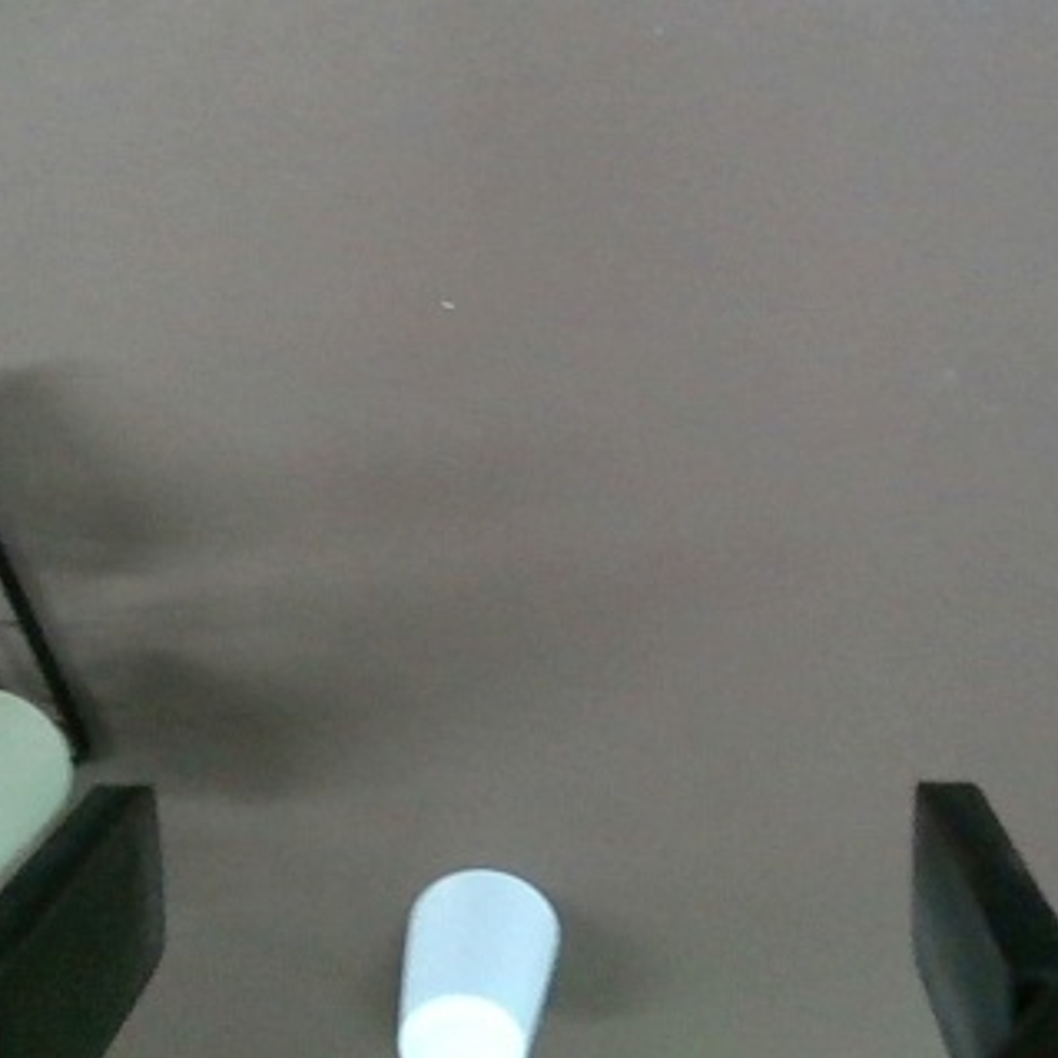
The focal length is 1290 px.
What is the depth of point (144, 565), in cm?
61.6
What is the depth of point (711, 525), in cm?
60.7
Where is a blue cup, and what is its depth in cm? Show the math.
Pixel: (479, 980)
Endpoints: (403, 976), (547, 997)
Apparent size = sqrt((547 - 403)^2 + (997 - 976)^2) = 146 px
True size: about 6.9 cm
Distance from the camera = focal length * true size / apparent size = 1290 * 6.9 / 146 = 61.0 cm
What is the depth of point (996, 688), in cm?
62.6
